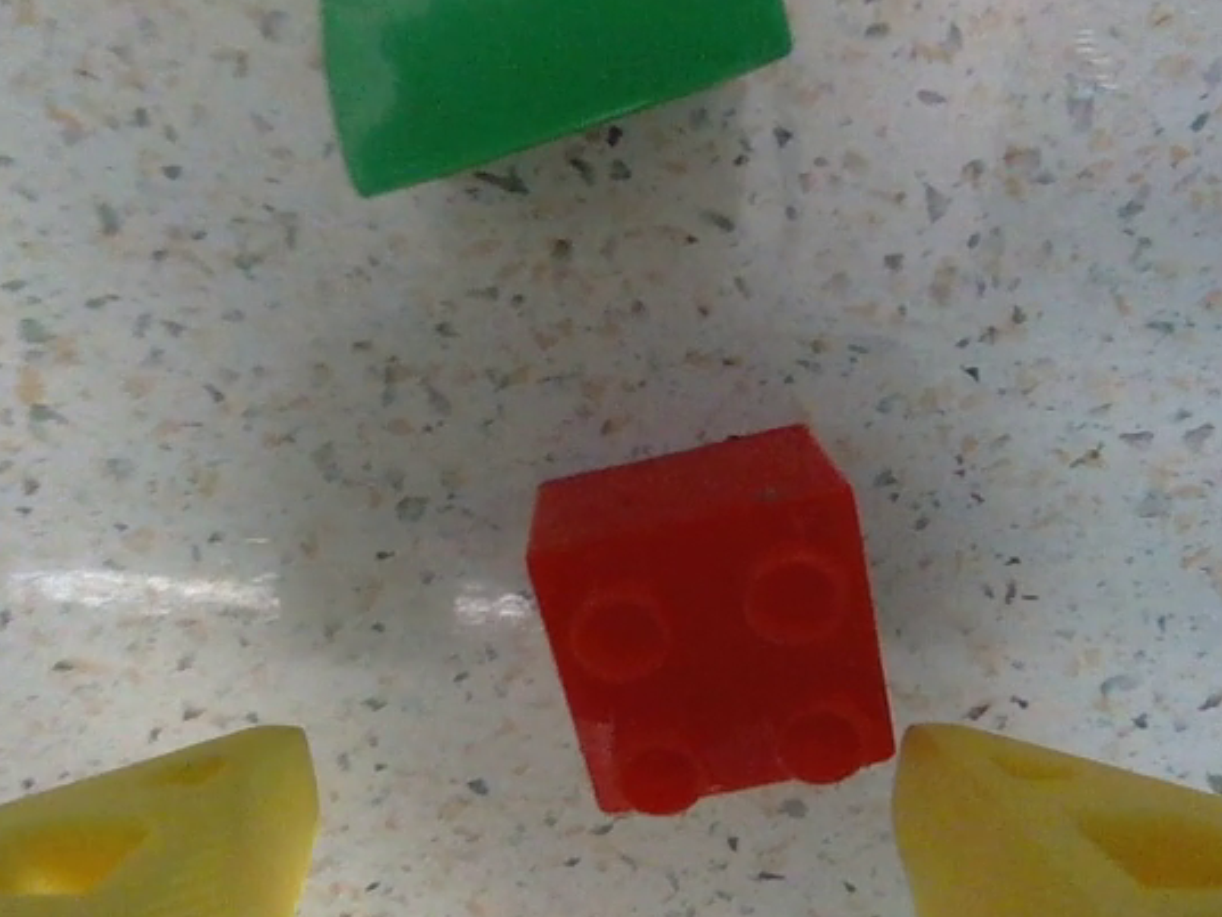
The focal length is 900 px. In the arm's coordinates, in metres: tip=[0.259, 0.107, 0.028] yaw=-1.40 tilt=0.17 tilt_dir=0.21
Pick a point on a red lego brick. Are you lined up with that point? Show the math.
Red lego brick: pixel (705, 612)
Spot straight below the gripper: (602, 769)
Offset right in the picture ≈ 0.010 m
Offset up in the picture ≈ 0.021 m
Picture right, in the arm's axes = (cos(yaw), sin(yaw)) = (cos(-1.40), sin(-1.40)) = (0.170, -0.985)
Picture up, in the arm's axes = (-sin(yaw), cos(yaw)) = (0.985, 0.170)
Move = offset right * picture right + offset up * picture up = 0.010 * (0.170, -0.985) + 0.021 * (0.985, 0.170) = (0.022, -0.006) m
Target = tip + move = (0.259, 0.107) + (0.022, -0.006) = (0.281, 0.101) m
Length of the move = sqrt(0.022^2 + (-0.006)^2) = 0.023 m
Lined up (within 0.02 m)? 0.023 >= 0.02, so no
